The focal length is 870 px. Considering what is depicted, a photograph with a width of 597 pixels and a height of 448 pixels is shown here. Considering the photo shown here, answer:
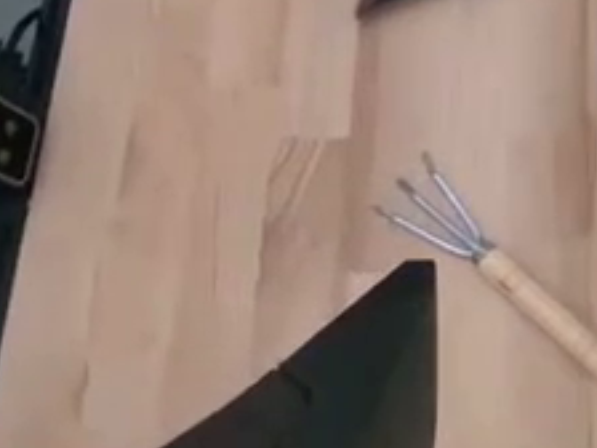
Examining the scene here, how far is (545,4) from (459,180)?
0.395 ft

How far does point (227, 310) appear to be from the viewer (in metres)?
0.506

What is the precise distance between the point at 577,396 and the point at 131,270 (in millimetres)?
262

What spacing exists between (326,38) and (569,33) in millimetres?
148

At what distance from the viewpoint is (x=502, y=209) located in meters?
0.470

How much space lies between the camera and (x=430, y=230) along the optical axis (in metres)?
0.479

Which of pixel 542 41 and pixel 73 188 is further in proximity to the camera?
pixel 73 188

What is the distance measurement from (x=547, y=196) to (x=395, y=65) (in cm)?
12.2

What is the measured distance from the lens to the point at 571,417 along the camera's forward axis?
1.421 ft

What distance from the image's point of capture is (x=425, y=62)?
0.506 meters

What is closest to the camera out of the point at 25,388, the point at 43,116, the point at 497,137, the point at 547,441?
the point at 547,441

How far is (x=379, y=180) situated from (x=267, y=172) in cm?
6.8

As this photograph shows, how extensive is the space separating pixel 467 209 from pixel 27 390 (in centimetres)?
26.7

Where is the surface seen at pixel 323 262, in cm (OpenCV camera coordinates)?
(1.6, 2.1, 49.6)

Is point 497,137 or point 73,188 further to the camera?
point 73,188

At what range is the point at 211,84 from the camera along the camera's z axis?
1.793 feet

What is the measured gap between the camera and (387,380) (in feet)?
0.233

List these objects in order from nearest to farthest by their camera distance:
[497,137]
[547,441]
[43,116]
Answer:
[547,441]
[497,137]
[43,116]

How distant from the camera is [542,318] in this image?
43.4cm

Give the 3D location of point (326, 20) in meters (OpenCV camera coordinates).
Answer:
(0.018, -0.126, 0.533)

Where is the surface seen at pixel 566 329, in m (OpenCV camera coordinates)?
(0.136, 0.054, 0.427)

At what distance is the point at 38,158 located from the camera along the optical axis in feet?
1.859

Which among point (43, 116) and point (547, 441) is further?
point (43, 116)
